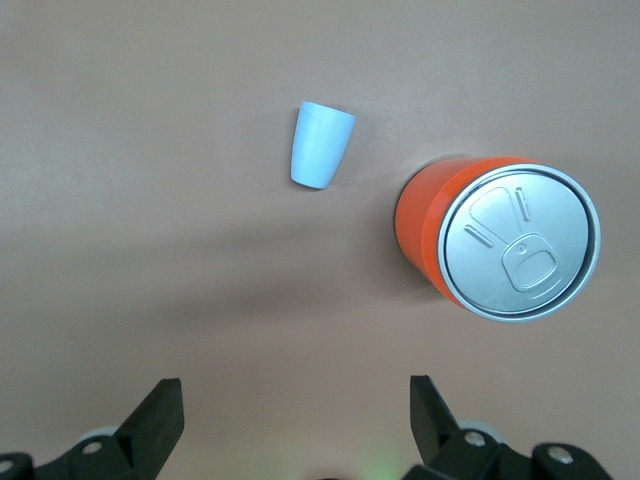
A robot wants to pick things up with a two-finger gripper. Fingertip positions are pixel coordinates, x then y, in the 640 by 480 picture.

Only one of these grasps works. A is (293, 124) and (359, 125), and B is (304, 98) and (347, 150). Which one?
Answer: A

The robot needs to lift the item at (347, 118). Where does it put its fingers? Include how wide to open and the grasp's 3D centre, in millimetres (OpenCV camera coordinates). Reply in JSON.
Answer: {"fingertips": [[293, 126], [356, 133]], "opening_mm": 86, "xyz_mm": [4, -151, 524]}

